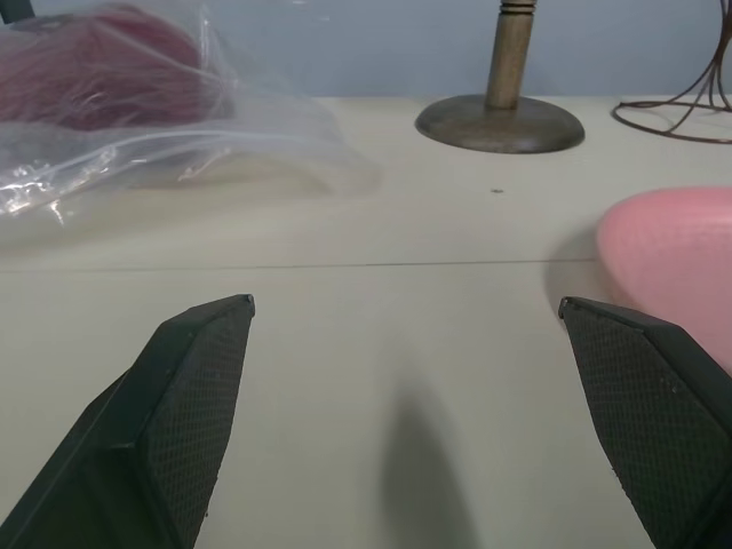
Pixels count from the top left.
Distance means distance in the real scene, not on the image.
- Distance (the point at <118, 279>, the point at <114, 287>): 7 mm
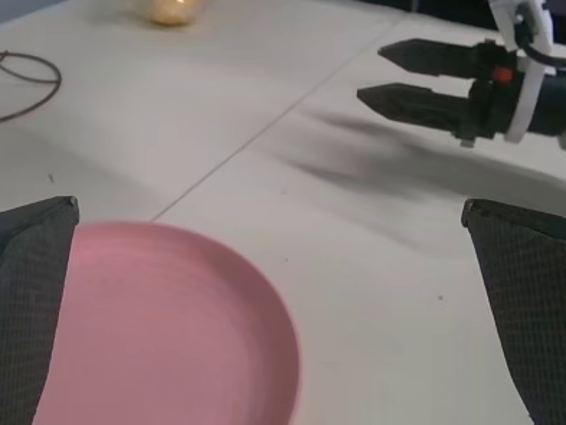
- Distance (the point at <539, 287>, the point at <303, 126>): 423 mm
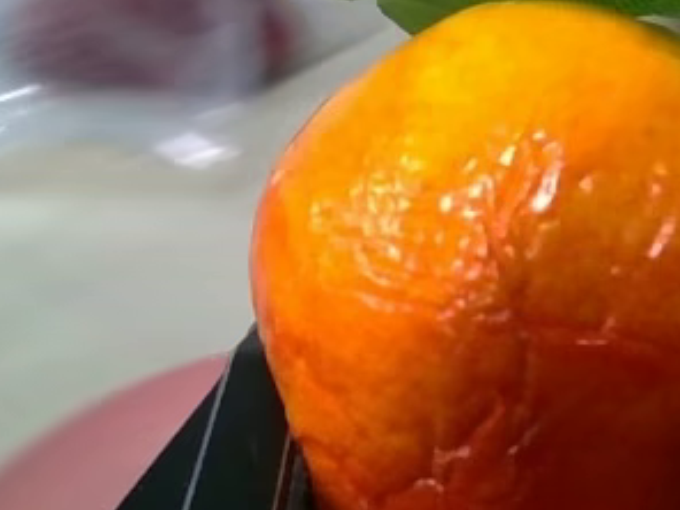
- Distance (the point at <416, 171>, the point at <377, 102>): 7 mm
